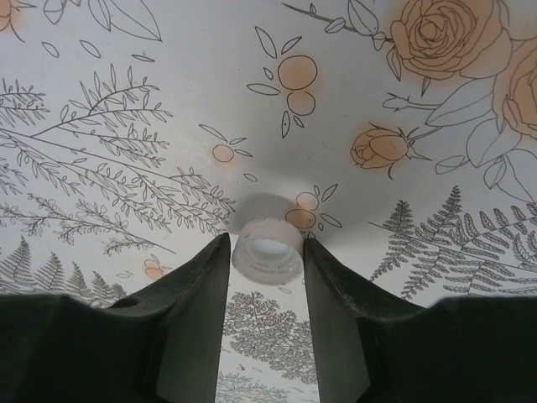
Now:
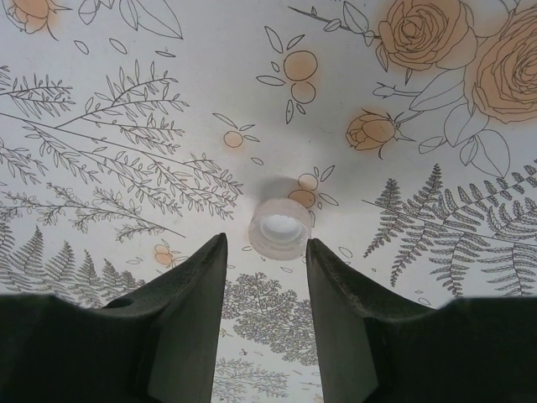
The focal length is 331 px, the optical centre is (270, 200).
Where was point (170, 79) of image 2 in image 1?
[150, 86]
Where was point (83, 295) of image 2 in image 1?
hidden
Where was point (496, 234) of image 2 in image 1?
[522, 264]
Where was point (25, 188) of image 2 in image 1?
[6, 198]
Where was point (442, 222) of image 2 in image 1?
[460, 248]
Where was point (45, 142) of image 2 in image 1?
[22, 151]
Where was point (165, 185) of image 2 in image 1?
[152, 200]
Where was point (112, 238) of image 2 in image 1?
[100, 251]
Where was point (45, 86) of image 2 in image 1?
[16, 92]
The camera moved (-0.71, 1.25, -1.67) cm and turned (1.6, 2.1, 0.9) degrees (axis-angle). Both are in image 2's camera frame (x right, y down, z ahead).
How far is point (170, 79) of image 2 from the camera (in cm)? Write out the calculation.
Match in image 1: (150, 86)
Lens distortion: small
Corrected for the turn = (150, 86) rotated by (-1.6, -2.1, -0.9) degrees = (136, 97)
Parallax in x = 136 - 170 = -34 px
Pixels from centre = 136 - 270 = -134 px
Depth = (focal length · move right - pixels from centre · move ahead) / parallax = (331 · (-0.71) - (-134) · (-1.67)) / (-34) = (-235.01 - 223.78) / (-34) = -458.79 / (-34) = 13.5 cm
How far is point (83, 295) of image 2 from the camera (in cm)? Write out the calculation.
Match in image 1: hidden, so can't triangulate
Depth by eye ≈ 23.4 cm
